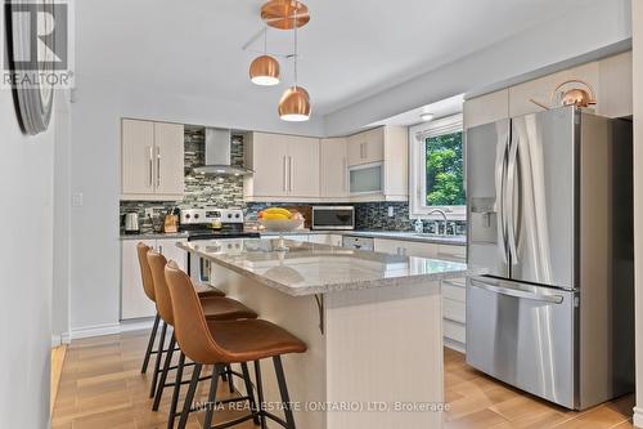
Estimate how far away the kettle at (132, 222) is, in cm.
430.9
